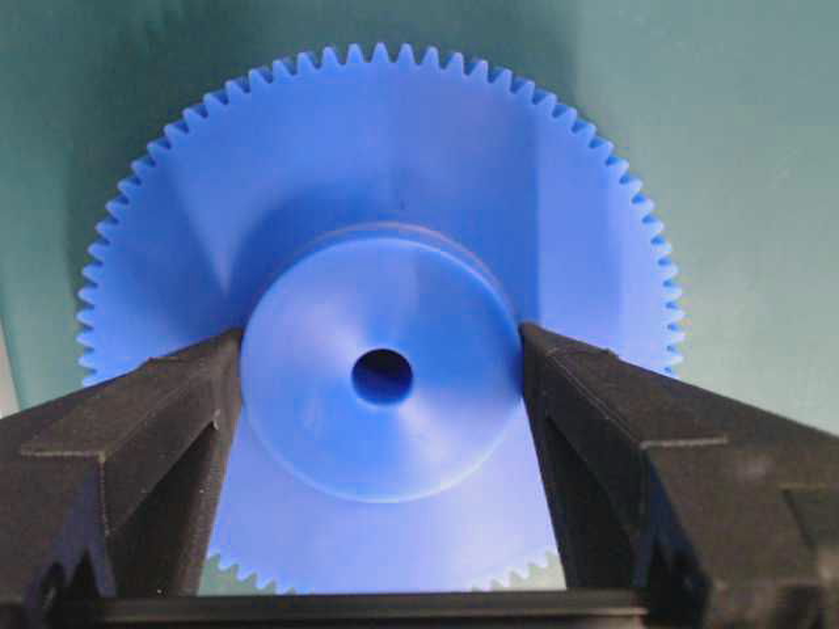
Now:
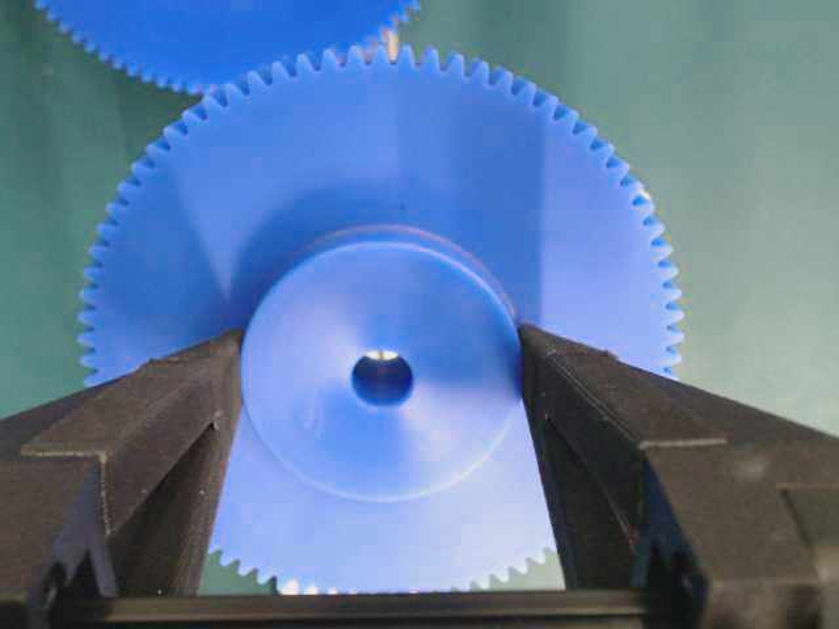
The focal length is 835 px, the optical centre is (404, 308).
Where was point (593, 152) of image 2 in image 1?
moved
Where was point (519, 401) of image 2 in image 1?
moved
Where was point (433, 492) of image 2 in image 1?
moved
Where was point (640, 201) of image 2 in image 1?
moved
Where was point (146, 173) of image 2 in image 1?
moved
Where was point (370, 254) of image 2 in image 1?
moved
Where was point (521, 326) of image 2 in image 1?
moved
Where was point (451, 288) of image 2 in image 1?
moved
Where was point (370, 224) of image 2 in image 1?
moved
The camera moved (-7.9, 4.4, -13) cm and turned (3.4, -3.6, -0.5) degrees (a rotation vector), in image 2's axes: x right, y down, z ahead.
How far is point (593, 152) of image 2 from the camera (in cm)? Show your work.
Same point in image 1: it moved, so can't triangulate
Depth ≈ 15.7 cm
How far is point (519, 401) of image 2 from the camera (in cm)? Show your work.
Same point in image 1: it moved, so can't triangulate
Depth ≈ 16.0 cm
